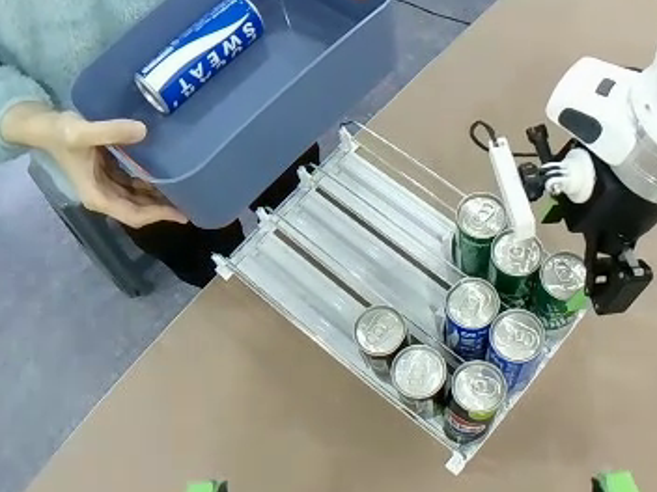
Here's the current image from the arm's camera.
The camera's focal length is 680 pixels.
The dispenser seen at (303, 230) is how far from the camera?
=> 829 millimetres
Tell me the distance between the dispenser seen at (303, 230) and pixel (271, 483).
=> 307 millimetres
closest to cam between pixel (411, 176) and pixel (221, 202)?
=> Pixel (221, 202)
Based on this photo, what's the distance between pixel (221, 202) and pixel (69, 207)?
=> 1070 millimetres
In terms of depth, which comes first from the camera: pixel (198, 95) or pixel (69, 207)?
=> Pixel (198, 95)
